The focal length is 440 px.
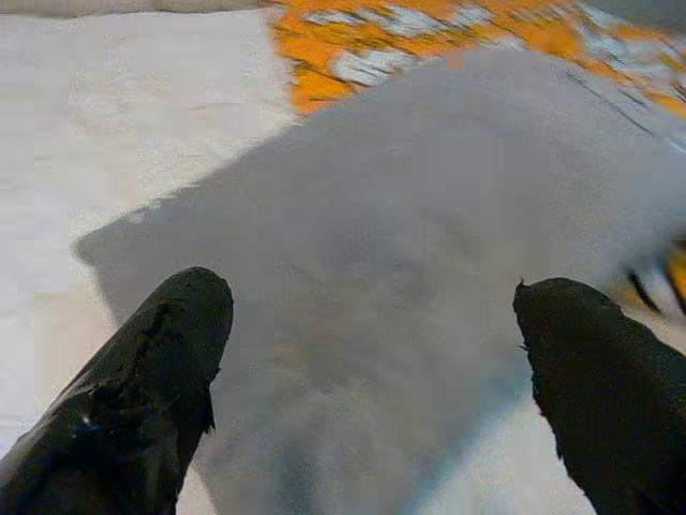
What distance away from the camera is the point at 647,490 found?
63 mm

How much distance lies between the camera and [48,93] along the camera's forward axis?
59.6 centimetres

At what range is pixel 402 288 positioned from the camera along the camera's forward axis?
184 mm

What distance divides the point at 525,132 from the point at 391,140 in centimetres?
7.5

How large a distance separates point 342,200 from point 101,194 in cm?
32.2

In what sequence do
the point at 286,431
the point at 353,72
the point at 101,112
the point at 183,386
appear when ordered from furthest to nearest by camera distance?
the point at 353,72 → the point at 101,112 → the point at 286,431 → the point at 183,386

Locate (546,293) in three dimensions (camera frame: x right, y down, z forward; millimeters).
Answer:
(44, 8, 93)

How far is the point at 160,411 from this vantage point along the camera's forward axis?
0.06 m

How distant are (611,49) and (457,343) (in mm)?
869

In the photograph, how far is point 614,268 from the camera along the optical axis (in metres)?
0.23

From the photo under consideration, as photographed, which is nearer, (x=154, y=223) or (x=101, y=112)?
(x=154, y=223)

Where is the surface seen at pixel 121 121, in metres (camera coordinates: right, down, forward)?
(-0.272, -0.167, 0.546)

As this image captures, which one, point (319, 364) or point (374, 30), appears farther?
point (374, 30)

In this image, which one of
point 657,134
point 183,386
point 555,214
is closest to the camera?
point 183,386

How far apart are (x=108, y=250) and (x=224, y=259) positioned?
105 millimetres

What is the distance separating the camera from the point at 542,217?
21.5cm

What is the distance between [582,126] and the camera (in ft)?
0.83

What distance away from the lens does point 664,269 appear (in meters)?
0.33

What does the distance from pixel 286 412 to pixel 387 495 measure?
0.05m

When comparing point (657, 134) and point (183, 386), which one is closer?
point (183, 386)

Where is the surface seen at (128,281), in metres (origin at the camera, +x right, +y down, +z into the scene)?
(-0.117, 0.014, 0.243)

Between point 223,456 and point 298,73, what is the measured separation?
0.61m

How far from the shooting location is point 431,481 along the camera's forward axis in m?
0.18
